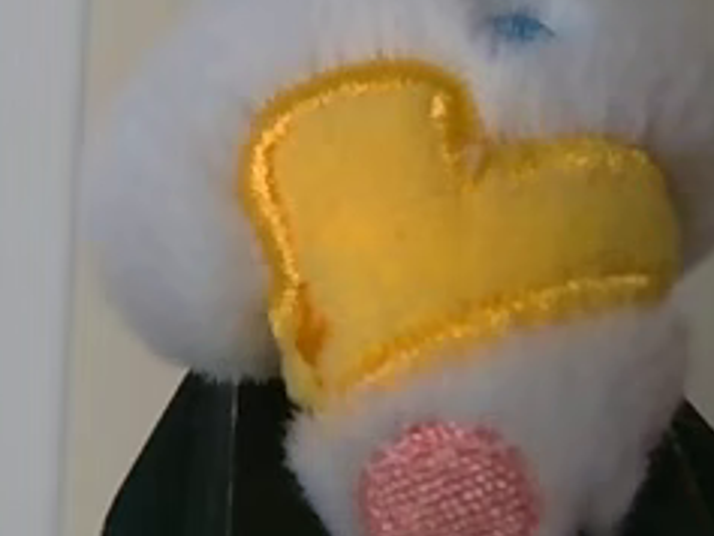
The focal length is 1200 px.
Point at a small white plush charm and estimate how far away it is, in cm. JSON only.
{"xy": [423, 164], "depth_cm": 6.4}
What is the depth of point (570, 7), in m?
0.072
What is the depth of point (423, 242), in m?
0.062
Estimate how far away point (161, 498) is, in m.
0.068
